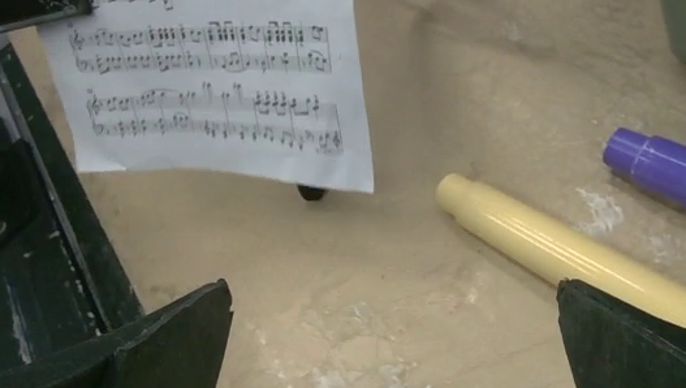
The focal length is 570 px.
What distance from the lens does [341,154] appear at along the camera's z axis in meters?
0.311

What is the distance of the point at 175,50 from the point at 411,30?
21.1cm

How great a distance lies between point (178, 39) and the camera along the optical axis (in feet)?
1.061

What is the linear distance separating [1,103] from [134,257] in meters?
0.358

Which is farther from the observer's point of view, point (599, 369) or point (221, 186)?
point (221, 186)

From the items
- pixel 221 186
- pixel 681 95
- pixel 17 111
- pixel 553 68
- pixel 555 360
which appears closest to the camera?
pixel 555 360

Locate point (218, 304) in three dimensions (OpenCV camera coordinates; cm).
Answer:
(-2.9, 2.6, 14.0)

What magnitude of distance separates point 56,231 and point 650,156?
0.516 m

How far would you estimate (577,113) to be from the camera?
362 millimetres

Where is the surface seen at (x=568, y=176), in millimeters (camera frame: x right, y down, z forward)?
(144, -11, 348)

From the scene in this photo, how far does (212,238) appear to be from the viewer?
47.1cm

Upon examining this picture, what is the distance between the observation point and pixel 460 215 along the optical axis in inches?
13.79

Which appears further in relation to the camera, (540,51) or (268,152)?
(540,51)

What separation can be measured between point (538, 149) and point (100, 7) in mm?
281

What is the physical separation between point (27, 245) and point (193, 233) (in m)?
0.197

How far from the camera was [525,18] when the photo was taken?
16.26 inches

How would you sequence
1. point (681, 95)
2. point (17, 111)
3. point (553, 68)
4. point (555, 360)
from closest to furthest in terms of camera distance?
point (555, 360) → point (681, 95) → point (553, 68) → point (17, 111)

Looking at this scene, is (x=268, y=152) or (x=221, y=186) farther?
(x=221, y=186)

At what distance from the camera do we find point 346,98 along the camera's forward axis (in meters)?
0.293

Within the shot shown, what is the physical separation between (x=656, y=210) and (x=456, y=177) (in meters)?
0.121

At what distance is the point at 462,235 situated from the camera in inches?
14.49

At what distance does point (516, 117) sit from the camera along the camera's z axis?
38.3 centimetres

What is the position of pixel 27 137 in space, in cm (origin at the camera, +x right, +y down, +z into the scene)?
(-35.1, -6.5, 66.6)
